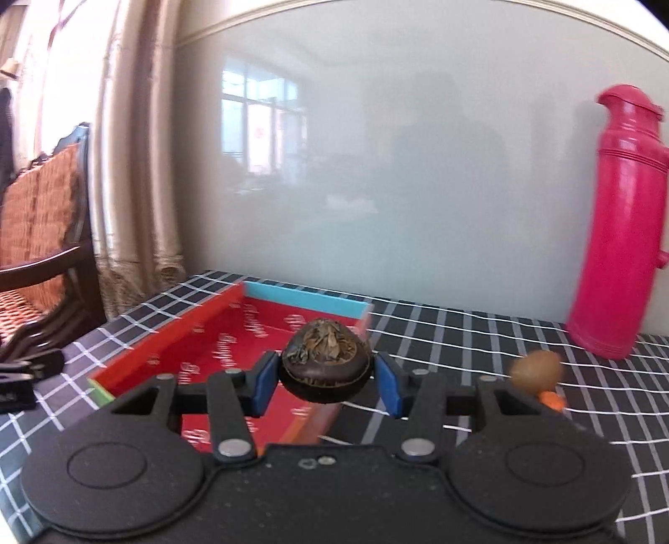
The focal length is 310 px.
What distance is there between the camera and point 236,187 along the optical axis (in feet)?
1.913

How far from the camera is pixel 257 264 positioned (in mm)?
620

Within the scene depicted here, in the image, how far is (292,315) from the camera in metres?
0.380

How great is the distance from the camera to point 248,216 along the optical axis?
1.948 feet

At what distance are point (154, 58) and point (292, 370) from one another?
69.6 cm

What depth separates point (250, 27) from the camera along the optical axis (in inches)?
17.85

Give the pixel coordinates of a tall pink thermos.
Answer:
(621, 226)

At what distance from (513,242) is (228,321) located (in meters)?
0.432

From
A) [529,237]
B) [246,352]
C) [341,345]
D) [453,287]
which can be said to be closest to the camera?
[341,345]

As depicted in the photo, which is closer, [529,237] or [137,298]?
[529,237]

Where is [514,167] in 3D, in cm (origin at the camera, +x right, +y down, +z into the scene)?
(28.4, -17.9, 38.8)

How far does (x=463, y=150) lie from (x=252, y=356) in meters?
0.414

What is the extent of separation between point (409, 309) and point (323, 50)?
0.466 m

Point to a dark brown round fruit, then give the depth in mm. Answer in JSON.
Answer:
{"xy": [325, 364], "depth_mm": 122}

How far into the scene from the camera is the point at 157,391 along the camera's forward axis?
0.077 m

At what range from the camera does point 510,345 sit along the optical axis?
0.357 metres

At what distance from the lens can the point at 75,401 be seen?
22.7 centimetres

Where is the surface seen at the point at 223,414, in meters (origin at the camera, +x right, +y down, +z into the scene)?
(-0.025, 0.032, 0.069)

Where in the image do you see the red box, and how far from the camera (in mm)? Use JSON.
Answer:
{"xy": [218, 335], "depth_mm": 350}

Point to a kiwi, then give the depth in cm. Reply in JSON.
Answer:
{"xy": [536, 370], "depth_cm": 24.5}

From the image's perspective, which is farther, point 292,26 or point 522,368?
point 292,26
